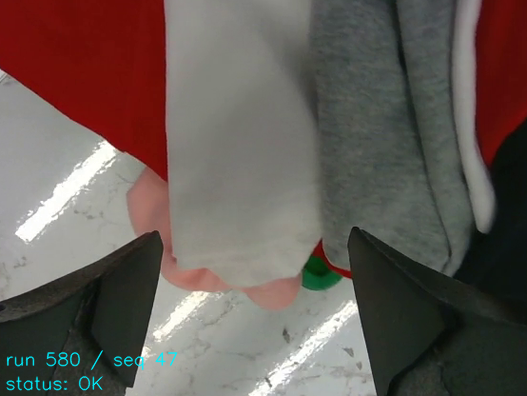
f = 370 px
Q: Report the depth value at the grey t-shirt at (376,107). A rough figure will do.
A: 7 inches.
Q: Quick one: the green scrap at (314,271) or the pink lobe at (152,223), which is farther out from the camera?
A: The green scrap.
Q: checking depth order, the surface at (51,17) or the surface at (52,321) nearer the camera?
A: The surface at (52,321).
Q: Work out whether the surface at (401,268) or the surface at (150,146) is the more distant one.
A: The surface at (150,146).
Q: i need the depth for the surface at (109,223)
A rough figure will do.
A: 11 inches.
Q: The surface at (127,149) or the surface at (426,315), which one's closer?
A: The surface at (426,315).
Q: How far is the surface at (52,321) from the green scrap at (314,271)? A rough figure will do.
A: 8 inches.
